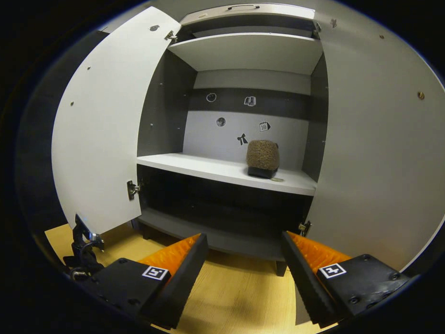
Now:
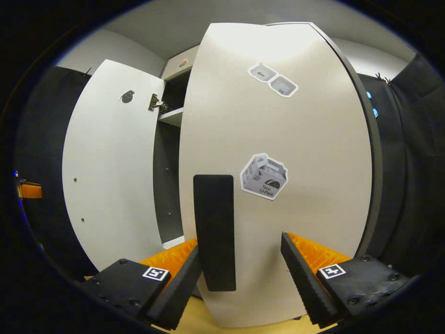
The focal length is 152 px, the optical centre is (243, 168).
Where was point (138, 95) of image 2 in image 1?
[161, 29]
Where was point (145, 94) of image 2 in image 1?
[166, 29]
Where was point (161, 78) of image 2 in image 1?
[180, 23]
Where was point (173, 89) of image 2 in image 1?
[185, 32]
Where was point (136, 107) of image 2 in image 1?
[157, 35]
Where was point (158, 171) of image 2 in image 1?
[155, 85]
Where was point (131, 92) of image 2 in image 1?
[157, 26]
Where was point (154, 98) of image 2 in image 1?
[171, 33]
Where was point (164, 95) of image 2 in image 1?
[178, 33]
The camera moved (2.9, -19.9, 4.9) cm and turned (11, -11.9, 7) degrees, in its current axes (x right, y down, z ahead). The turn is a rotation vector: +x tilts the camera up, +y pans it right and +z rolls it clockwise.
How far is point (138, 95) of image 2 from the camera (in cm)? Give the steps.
In image 1: (161, 29)
Lens distortion: too large to triangulate
Estimated depth: about 30.8 cm
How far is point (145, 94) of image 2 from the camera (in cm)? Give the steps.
In image 1: (166, 29)
Lens distortion: too large to triangulate
Estimated depth: about 32.9 cm
